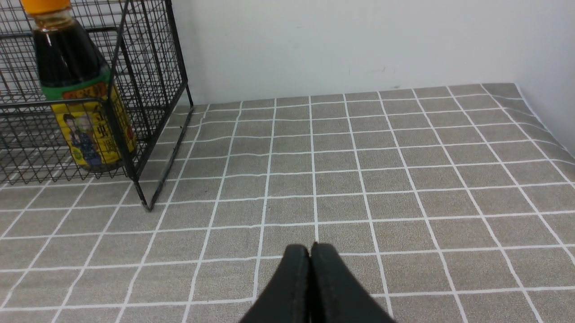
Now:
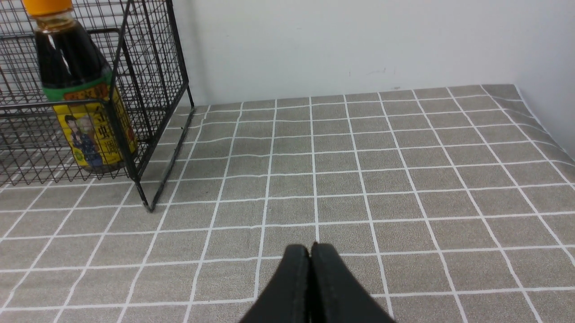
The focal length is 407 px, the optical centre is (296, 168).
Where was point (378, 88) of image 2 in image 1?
[378, 87]
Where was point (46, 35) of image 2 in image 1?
[45, 33]
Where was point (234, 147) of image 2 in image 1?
[233, 146]
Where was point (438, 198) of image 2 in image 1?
[438, 197]
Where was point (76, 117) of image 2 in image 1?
[74, 116]
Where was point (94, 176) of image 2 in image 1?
[93, 176]
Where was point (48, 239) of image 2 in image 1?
[46, 239]
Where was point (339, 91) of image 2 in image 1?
[338, 90]
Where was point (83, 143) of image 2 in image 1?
[82, 142]
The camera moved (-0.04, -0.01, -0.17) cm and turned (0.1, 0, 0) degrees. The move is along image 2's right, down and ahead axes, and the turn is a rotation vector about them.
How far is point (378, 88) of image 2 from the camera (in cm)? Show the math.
Match in image 1: (378, 87)
Lens distortion: small
Corrected for the turn = (378, 87) rotated by (-0.1, 0, 0) degrees = (378, 88)
Parallax in x = 378 - 378 = 0 px, too small to triangulate
Estimated depth ~ 58.6 cm
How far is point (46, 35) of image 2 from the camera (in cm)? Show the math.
Match in image 1: (45, 33)
Lens distortion: small
Corrected for the turn = (45, 33) rotated by (-0.1, 0, 0) degrees = (45, 34)
Parallax in x = 45 - 46 = -1 px, too small to triangulate
Estimated depth ~ 31.2 cm
